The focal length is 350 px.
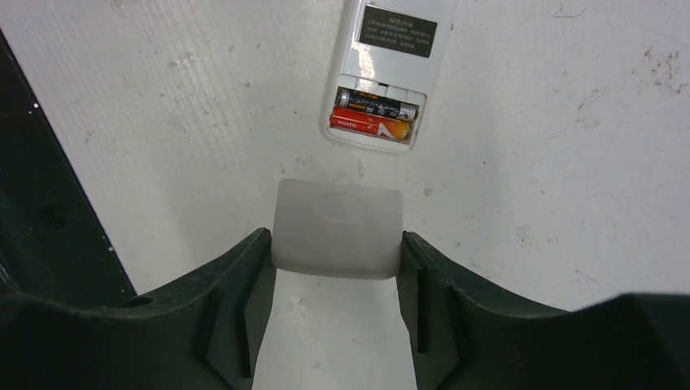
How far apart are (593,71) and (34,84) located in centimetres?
31.0

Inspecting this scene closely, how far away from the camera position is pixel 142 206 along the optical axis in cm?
20.5

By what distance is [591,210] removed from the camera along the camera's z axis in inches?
9.28

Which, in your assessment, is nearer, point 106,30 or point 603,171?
point 106,30

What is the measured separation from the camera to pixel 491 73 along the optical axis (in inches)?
7.95

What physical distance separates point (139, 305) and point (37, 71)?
18.0cm

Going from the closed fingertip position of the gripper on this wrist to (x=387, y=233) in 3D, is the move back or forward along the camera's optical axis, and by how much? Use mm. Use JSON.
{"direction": "back", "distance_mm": 18}

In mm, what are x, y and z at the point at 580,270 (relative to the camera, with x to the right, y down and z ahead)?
(170, 55, 250)

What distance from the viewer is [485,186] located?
22.3cm

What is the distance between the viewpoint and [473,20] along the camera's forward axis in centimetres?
19.2

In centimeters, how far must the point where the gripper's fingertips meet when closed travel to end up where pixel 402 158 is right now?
8.4

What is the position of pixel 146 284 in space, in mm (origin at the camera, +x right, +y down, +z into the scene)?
(-123, 57, 220)

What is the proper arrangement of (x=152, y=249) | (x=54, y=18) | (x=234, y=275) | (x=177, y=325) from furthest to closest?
(x=152, y=249), (x=54, y=18), (x=234, y=275), (x=177, y=325)

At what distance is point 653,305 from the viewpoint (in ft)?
0.110

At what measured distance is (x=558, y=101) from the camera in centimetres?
21.0

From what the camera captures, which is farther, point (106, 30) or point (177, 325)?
point (106, 30)

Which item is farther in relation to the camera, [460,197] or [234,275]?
[460,197]

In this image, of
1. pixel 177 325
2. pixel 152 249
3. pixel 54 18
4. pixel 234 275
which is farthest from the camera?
pixel 152 249

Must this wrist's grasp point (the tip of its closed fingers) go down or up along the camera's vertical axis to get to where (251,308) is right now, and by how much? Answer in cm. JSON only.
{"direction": "down", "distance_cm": 1.7}

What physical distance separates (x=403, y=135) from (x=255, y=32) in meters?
0.095

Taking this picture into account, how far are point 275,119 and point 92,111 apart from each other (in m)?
0.097

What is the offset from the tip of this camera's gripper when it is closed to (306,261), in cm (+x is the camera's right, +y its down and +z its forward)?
(-1.0, 0.6, -2.2)

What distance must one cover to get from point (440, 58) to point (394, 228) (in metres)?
0.100

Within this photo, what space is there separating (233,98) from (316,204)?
9.6cm

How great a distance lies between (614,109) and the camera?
0.216 metres

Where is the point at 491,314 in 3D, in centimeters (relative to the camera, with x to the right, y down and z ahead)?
(2.6, 2.1, 6.1)

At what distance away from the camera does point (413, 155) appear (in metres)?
0.212
